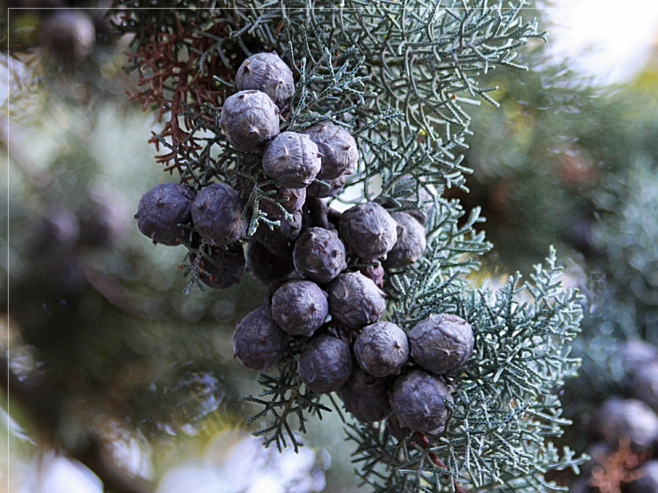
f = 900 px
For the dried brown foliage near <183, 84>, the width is 3.3 centimeters.
